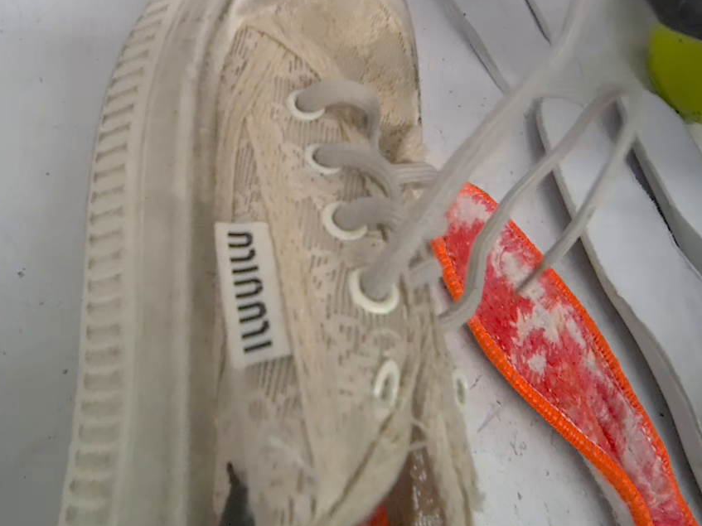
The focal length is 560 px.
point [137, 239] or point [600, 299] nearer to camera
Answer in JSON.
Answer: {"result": "point [137, 239]"}
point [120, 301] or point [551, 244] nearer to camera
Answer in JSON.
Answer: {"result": "point [120, 301]"}
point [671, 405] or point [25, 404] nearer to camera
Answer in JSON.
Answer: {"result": "point [25, 404]"}
